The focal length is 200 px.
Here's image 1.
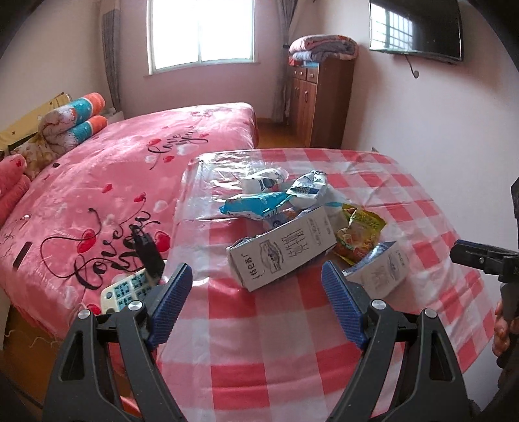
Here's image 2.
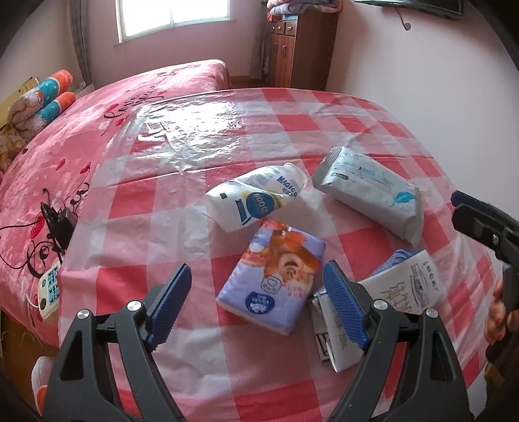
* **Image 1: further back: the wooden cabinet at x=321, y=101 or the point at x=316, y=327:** The wooden cabinet at x=321, y=101.
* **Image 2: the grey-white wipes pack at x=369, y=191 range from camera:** 0.177 metres.
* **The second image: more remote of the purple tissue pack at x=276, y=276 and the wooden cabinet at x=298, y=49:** The wooden cabinet.
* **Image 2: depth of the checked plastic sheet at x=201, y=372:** 0.102 metres.
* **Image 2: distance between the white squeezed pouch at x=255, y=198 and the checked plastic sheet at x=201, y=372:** 0.139 metres.
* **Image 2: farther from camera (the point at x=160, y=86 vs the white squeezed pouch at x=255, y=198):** The point at x=160, y=86.
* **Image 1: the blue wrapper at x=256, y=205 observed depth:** 0.275 metres.
